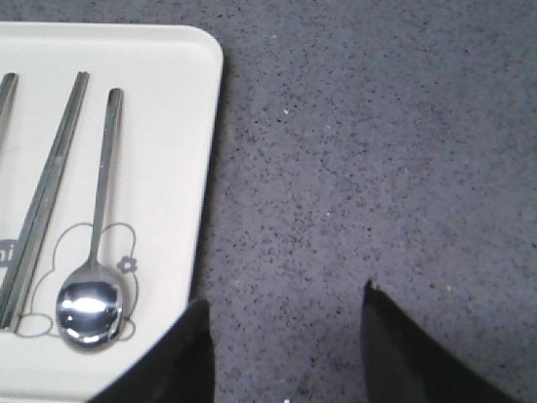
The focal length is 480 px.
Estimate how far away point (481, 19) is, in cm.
37.3
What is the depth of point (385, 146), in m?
0.32
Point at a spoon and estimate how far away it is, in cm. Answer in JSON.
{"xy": [89, 306], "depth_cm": 26.2}
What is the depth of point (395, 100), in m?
0.34
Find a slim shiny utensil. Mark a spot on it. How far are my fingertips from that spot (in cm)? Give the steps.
Where the fingertips would meet: at (290, 330), depth ≈ 11.7 cm
Slim shiny utensil: at (15, 287), depth ≈ 27.2 cm
Forward = object depth − fingertip depth = 27.2 − 11.7 = 15.5 cm
Right of the fingertips ≈ -15.1 cm
Down from the fingertips ≈ 1.8 cm
Total distance = √(forward² + right² + down²) = √(15.5² + (-15.1)² + 1.8²) = 21.7 cm
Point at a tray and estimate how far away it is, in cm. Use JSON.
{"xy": [167, 67], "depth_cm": 35.3}
